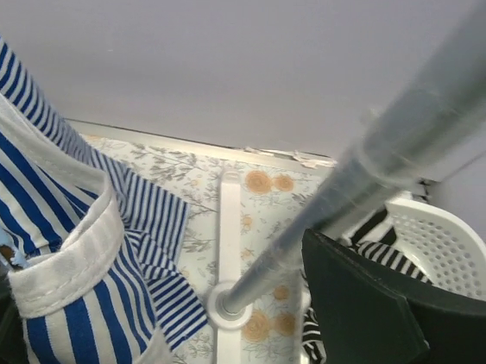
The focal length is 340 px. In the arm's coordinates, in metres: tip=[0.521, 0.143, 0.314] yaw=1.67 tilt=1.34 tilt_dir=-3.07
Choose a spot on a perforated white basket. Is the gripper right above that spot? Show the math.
Perforated white basket: at (440, 243)
Going straight down, the gripper lands at: (178, 317)
Offset right in the picture ≈ 0.344 m
Offset up in the picture ≈ 0.095 m
Picture right, in the arm's axes = (cos(yaw), sin(yaw)) = (cos(1.67), sin(1.67)) = (-0.099, 0.995)
Picture up, in the arm's axes = (-sin(yaw), cos(yaw)) = (-0.995, -0.099)
Move = offset right · picture right + offset up · picture up = 0.344 · (-0.099, 0.995) + 0.095 · (-0.995, -0.099) = (-0.129, 0.333) m
Goal = tip + move = (0.521, 0.143) + (-0.129, 0.333) = (0.392, 0.476) m
Length of the move = √((-0.129)² + 0.333²) = 0.357 m
Lined up (within 0.02 m)? 0.357 ≥ 0.02, so no
